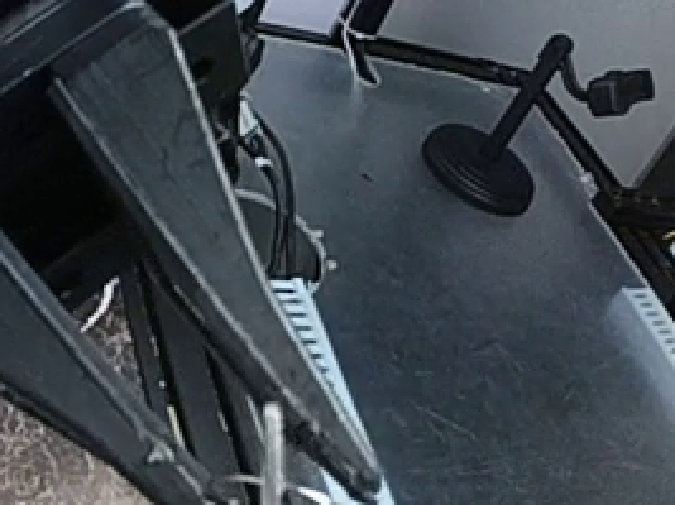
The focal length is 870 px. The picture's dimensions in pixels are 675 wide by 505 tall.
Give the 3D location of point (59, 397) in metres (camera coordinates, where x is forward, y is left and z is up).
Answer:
(0.115, 0.038, -0.021)

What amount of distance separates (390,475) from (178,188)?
1.287ft

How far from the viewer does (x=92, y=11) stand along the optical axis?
134 mm

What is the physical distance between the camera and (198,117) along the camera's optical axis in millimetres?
130

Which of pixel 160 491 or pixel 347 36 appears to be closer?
pixel 160 491

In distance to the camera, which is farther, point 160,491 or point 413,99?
point 413,99

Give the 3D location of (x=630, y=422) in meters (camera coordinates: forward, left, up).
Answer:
(0.623, -0.220, -0.131)

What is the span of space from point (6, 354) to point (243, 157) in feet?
1.746

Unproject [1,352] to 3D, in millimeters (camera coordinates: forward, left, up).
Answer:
(116, 47, -15)

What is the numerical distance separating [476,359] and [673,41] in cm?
91.9

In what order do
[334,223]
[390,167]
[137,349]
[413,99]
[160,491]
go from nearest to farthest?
1. [160,491]
2. [137,349]
3. [334,223]
4. [390,167]
5. [413,99]

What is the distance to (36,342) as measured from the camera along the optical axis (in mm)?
117

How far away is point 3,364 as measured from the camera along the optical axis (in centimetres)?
11.5

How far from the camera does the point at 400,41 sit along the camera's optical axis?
937mm

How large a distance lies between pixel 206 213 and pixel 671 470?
570mm

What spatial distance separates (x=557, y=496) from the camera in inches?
21.04

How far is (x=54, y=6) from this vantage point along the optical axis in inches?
5.40

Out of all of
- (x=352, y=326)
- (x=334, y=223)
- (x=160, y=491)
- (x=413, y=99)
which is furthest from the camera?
(x=413, y=99)

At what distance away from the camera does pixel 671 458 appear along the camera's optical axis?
2.004 feet

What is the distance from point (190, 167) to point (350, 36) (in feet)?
2.479

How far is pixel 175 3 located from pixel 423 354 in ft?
1.446

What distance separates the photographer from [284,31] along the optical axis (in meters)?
0.834

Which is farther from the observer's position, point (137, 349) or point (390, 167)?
point (390, 167)
